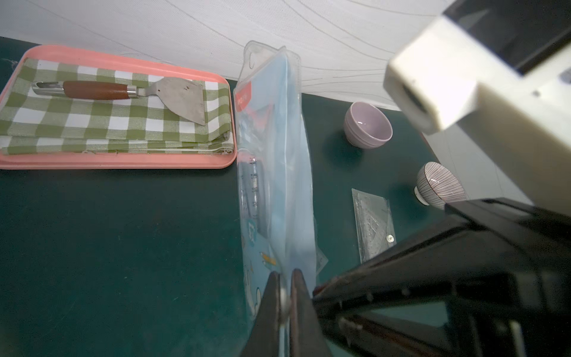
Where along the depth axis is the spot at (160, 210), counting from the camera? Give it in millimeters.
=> 275 millimetres
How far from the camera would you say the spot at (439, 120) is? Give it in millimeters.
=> 64 millimetres
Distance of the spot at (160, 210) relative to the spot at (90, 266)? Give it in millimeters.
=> 86 millimetres
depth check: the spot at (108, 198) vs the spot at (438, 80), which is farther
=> the spot at (108, 198)
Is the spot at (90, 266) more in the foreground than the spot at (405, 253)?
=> no
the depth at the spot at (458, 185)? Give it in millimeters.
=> 468 millimetres
